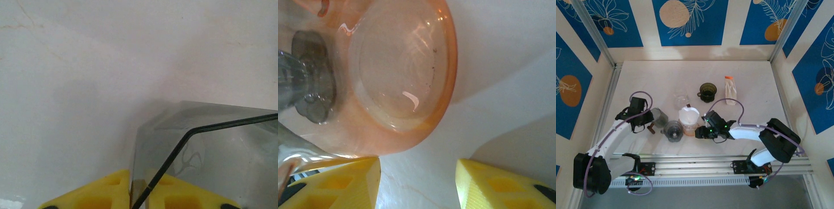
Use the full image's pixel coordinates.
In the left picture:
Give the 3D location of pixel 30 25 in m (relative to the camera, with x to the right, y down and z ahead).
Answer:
(-0.076, -0.055, 0.154)

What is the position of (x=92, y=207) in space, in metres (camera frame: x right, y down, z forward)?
(-0.015, 0.033, 0.073)

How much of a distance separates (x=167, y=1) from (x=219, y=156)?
141 millimetres

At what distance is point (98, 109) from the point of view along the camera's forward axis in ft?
0.55

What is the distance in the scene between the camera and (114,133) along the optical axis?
0.565 ft

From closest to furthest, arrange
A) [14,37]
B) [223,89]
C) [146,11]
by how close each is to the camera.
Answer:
[14,37]
[146,11]
[223,89]

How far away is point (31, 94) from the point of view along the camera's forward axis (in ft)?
0.51

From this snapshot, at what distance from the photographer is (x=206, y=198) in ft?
0.23

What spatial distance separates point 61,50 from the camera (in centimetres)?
16.0

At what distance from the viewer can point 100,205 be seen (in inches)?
2.88

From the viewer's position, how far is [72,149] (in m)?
0.16

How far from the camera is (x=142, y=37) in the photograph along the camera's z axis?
17.5 centimetres

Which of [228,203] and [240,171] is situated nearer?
[228,203]

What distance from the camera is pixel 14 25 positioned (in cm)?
15.1

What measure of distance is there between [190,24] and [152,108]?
0.252 ft

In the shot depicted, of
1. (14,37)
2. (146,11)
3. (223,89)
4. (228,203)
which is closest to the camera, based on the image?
(228,203)

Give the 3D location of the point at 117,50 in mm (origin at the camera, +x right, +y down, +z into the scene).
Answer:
(-16, -41, 170)

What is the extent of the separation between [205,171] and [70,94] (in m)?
0.13

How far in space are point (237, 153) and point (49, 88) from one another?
17.3cm

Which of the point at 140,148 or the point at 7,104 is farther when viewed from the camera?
the point at 140,148

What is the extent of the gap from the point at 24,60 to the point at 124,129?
0.284ft

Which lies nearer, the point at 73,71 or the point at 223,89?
the point at 73,71

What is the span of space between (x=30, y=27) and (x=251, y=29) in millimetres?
184
